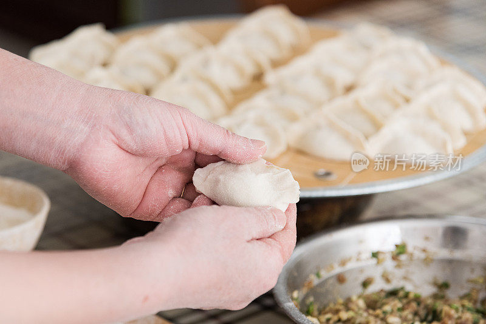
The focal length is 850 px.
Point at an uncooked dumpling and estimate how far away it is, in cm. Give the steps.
Location: (247, 184)
Endpoints: (192, 178), (298, 189)
Apparent size = sqrt((298 - 192)^2 + (189 - 178)^2) = 107 px
Actual size: about 7.5 cm
Depth = focal length * actual size / apparent size = 850 * 7.5 / 107 = 59.6 cm
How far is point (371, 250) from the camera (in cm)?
72.4
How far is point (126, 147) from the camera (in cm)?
60.3
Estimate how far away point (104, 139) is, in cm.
59.7
